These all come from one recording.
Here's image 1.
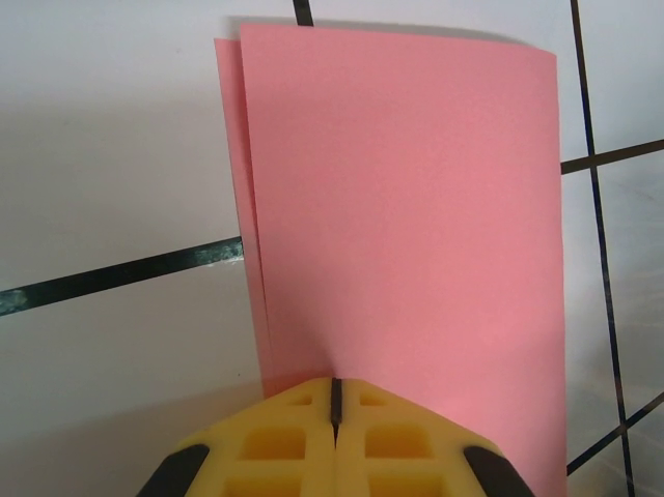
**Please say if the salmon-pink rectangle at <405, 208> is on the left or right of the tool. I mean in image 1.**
Right

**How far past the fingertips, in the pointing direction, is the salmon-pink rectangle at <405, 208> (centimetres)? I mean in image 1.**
Roughly 2.8 cm

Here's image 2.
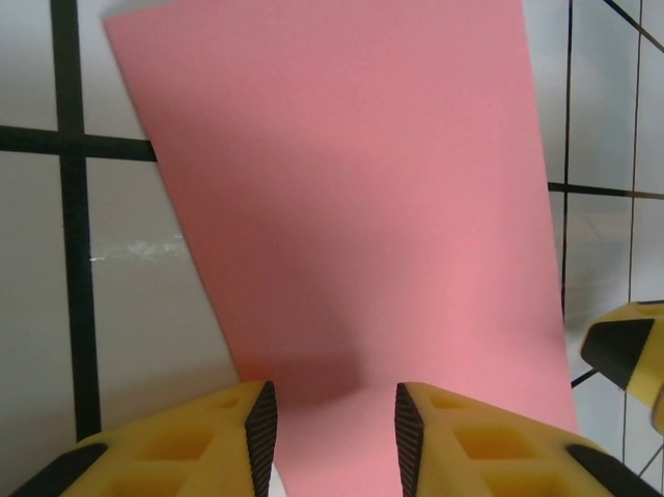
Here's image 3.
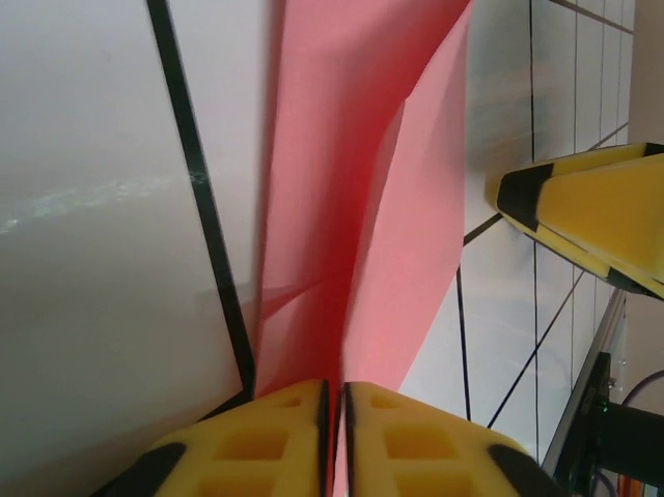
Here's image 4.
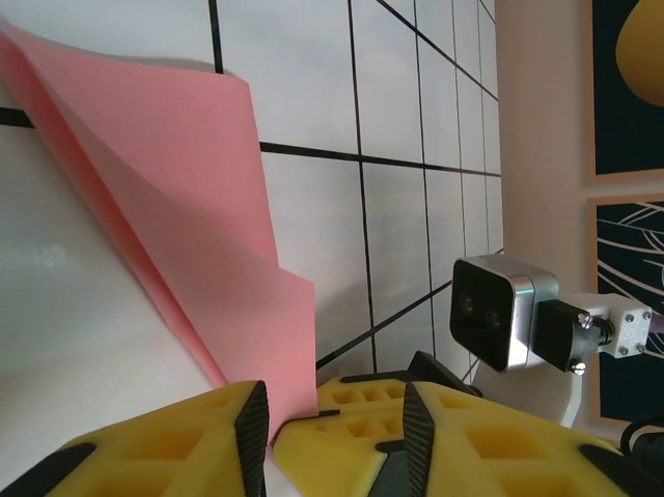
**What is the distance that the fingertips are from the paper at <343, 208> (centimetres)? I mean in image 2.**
Roughly 4.8 cm

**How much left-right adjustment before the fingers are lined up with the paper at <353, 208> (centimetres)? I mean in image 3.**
0.4 cm right

